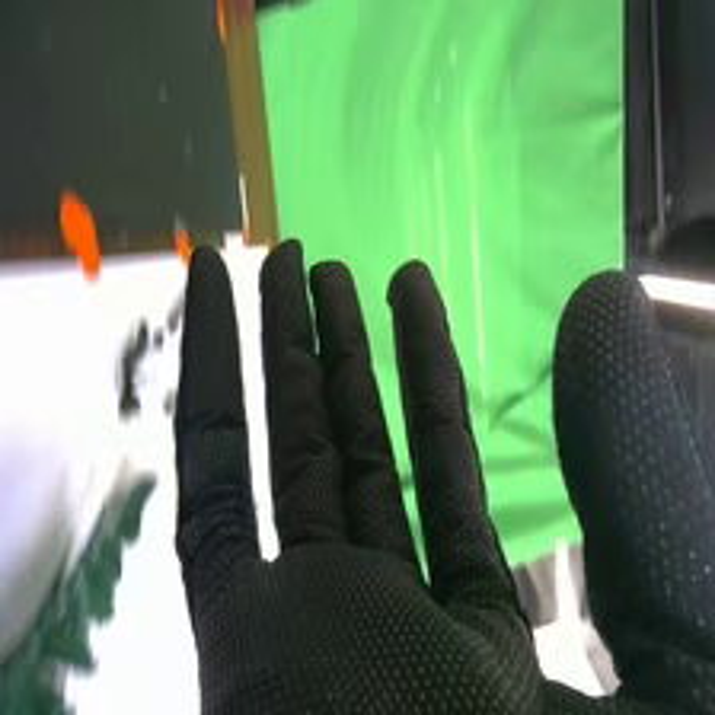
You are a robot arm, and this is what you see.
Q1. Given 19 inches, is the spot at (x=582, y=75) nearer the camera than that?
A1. no

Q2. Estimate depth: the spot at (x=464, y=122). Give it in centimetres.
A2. Its depth is about 108.7 centimetres.

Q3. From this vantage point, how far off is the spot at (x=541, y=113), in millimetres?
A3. Its depth is about 1063 millimetres.

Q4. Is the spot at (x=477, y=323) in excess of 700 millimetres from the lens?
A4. yes

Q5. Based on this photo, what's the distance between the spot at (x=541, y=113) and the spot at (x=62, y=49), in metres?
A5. It comes to 1.173 metres.

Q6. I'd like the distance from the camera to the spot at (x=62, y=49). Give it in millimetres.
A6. Its depth is about 154 millimetres.

